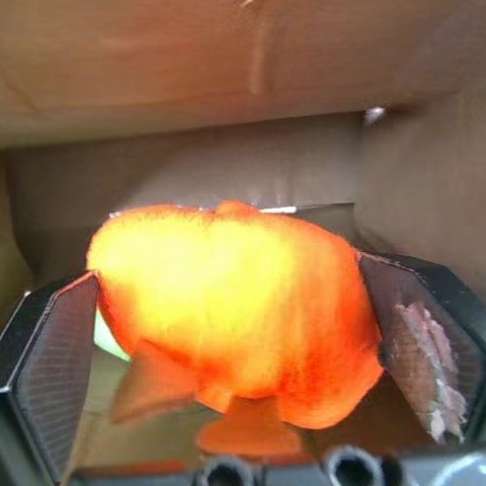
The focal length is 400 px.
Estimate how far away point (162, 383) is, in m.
0.089
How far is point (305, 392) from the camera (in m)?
0.091
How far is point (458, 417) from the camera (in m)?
0.066
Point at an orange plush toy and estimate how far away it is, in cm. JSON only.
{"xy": [236, 306], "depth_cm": 9.0}
